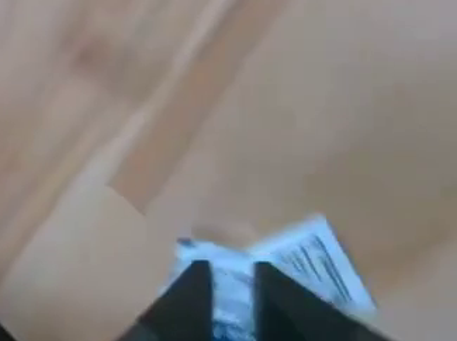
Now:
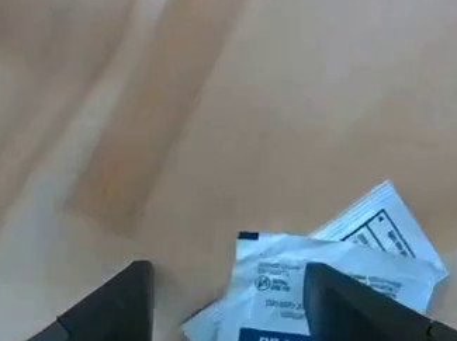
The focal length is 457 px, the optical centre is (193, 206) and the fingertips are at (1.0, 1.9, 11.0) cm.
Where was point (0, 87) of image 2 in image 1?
[85, 99]
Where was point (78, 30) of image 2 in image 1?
[132, 73]
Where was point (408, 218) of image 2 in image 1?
[340, 251]
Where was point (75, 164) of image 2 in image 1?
[117, 158]
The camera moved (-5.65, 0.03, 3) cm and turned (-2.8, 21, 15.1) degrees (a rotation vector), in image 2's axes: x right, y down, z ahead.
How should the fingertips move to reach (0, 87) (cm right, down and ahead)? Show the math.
Match in image 1: (85, 99)
Lens distortion: small
Without the rotation = (85, 99) rotated by (2.8, -21, -15.1) degrees = (-155, 116)
Parallax in x = -155 - 0 = -155 px
Pixels from centre = -155 - 193 = -348 px
Depth = (focal length × move right - pixels from centre × move ahead) / parallax = (457 × (-5.65) - (-348) × 3) / (-155) = (-2582.05 - (-1044)) / (-155) = -1538.05 / (-155) = 9.9 cm
Right of the camera = (x - centre x) × depth / focal length = (0 - 193) × 9.9 / 457 = -4.2 cm
Down from the camera = (y - centre y) × depth / focal length = (87 - 206) × 9.9 / 457 = -2.6 cm
From the fingertips = (right, down, depth) - fingertips = (-4.2, -2.6, 9.9) - (1.0, 1.9, 11.0) = (-5.2, -4.5, -1.1) cm
Is that point where the fingertips would close? no
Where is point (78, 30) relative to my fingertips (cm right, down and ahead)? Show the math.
Match in image 1: (132, 73)
Lens distortion: small
Without the rotation = (132, 73) rotated by (2.8, -21, -15.1) degrees = (-101, 75)
Parallax in x = -101 - 78 = -179 px
Pixels from centre = -101 - 193 = -294 px
Depth = (focal length × move right - pixels from centre × move ahead) / parallax = (457 × (-5.65) - (-294) × 3) / (-179) = (-2582.05 - (-882)) / (-179) = -1700.05 / (-179) = 9.5 cm
Right of the camera = (x - centre x) × depth / focal length = (78 - 193) × 9.5 / 457 = -2.4 cm
Down from the camera = (y - centre y) × depth / focal length = (30 - 206) × 9.5 / 457 = -3.7 cm
From the fingertips = (right, down, depth) - fingertips = (-2.4, -3.7, 9.5) - (1.0, 1.9, 11.0) = (-3.4, -5.6, -1.5) cm
Is that point where the fingertips would close? no
